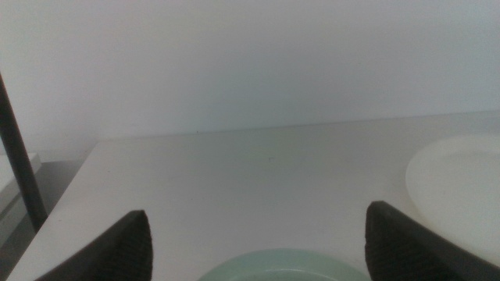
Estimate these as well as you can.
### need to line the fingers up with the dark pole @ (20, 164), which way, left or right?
left

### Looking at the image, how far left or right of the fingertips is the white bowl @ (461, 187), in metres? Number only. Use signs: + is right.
0.269

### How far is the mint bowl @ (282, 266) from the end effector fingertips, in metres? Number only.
0.248

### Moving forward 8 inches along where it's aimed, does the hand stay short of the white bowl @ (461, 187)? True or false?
true

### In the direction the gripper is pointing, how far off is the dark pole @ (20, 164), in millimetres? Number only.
253

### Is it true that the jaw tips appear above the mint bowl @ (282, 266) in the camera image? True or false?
true

